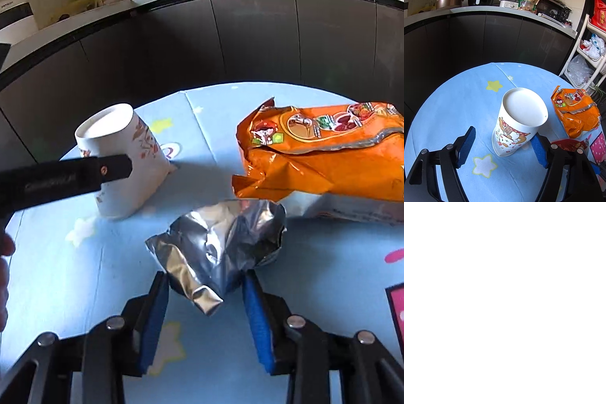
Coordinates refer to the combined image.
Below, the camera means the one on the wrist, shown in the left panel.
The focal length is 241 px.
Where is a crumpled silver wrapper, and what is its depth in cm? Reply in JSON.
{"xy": [221, 246], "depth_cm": 10.7}
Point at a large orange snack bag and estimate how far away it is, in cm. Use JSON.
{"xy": [338, 160], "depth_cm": 13.8}
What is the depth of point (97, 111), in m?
0.667
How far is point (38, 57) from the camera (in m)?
0.407
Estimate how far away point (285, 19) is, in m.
0.603
